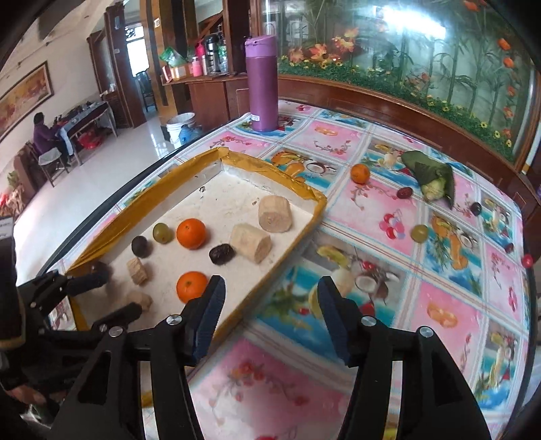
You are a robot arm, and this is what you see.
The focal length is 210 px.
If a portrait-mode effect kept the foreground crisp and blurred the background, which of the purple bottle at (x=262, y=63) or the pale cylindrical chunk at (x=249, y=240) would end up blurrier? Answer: the purple bottle
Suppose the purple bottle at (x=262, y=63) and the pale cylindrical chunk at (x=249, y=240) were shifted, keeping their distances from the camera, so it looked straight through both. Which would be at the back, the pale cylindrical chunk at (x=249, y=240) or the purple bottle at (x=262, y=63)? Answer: the purple bottle
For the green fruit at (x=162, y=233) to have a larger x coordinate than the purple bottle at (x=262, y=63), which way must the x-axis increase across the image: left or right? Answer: left
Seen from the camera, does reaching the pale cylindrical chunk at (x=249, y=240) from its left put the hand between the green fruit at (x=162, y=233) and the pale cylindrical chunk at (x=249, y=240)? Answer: yes
